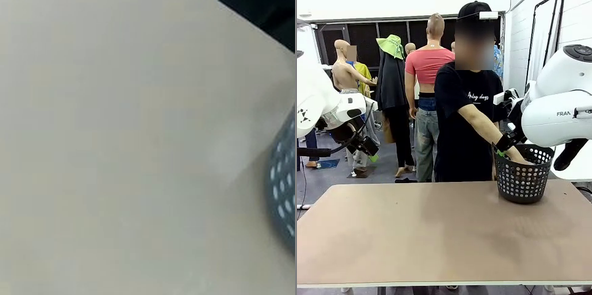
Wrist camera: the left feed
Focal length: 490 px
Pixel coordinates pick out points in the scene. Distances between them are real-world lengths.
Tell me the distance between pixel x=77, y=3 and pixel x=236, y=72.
7.9 inches

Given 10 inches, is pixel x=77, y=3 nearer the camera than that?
nope

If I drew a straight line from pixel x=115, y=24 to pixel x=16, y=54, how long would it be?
4.6 inches

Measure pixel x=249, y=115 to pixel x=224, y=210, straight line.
4.5 inches

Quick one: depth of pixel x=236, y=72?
21.6 inches

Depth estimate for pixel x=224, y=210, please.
19.1 inches

